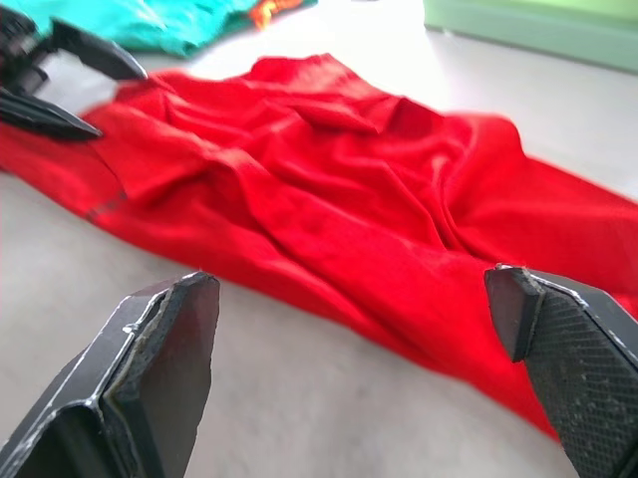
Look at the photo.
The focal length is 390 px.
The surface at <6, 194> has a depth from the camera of 0.25 m.
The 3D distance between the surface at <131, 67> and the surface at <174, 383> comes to 0.30 m.
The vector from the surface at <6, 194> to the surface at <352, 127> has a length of 0.23 m.
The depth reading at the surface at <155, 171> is 0.23 m.
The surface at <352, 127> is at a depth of 0.26 m.
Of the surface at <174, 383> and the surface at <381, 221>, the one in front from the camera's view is the surface at <174, 383>.
